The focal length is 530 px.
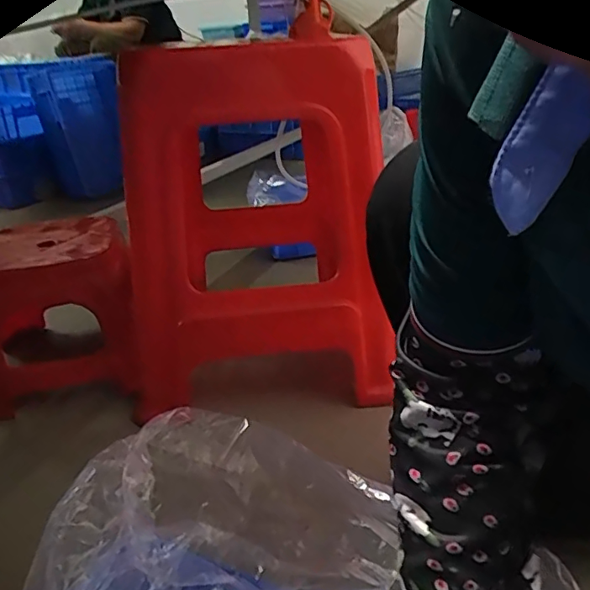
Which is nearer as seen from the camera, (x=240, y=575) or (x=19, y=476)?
(x=240, y=575)

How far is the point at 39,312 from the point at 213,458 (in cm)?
62.4

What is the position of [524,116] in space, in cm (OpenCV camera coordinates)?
(7.3, -5.7, 17.0)

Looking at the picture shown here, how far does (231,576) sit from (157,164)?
43.2cm

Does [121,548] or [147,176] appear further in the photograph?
[147,176]

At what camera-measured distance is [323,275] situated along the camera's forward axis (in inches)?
43.57

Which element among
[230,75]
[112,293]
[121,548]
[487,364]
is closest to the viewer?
[487,364]

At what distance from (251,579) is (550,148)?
14.33 inches

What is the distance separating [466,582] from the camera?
0.30m

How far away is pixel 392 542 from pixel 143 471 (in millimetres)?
211

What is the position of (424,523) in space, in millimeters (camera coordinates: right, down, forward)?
(76, 134, 310)

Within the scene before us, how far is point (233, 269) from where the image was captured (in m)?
1.20

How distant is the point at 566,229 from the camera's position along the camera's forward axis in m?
0.18

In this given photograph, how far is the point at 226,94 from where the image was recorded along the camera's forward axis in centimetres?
69.5

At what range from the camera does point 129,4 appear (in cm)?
231.0

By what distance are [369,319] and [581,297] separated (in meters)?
0.54

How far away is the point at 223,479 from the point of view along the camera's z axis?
0.48 metres

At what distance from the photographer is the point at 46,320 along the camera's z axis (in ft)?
3.31

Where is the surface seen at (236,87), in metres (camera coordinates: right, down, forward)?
(-0.078, -0.278, 0.710)

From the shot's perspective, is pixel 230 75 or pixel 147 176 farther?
pixel 230 75

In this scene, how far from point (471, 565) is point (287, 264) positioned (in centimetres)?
90.4

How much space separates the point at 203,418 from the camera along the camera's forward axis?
48.8 cm

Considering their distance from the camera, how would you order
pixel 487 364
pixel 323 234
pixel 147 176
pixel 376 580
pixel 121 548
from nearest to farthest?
pixel 487 364 → pixel 121 548 → pixel 376 580 → pixel 147 176 → pixel 323 234
